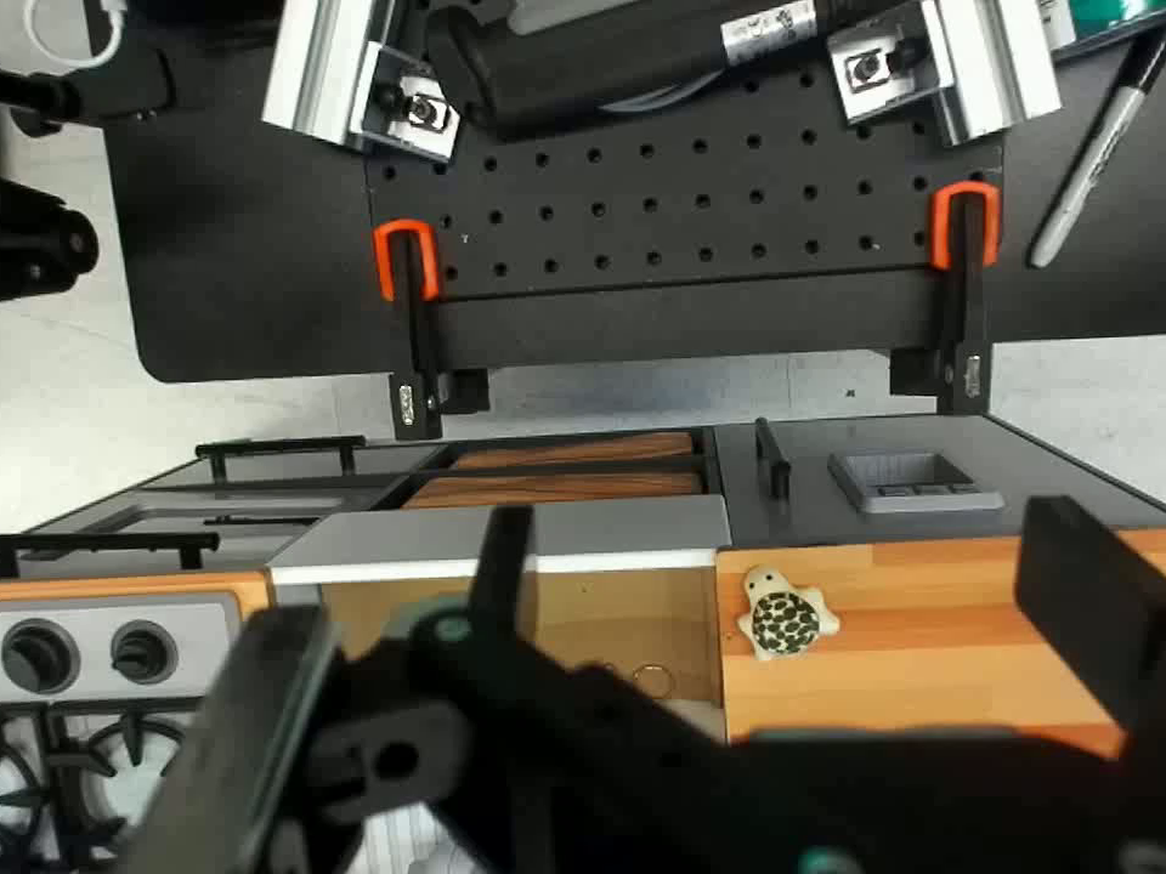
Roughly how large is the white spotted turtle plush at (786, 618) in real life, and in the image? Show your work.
Real size ≈ 6.5 cm
Endpoints: (757, 567), (804, 650)
Size in the image = sqrt((804 - 757)^2 + (650 - 567)^2) = 95 px
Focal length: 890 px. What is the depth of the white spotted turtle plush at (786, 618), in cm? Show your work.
Distance = focal length * real size / size in the image = 890 * 6.5 / 95 = 60.9 cm
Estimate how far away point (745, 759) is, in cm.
8.5
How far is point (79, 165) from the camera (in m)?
1.197
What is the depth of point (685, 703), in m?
0.735
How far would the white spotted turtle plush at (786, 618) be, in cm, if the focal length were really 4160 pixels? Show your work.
Distance = focal length * real size / size in the image = 4160 * 6.5 / 95 = 284.6 cm
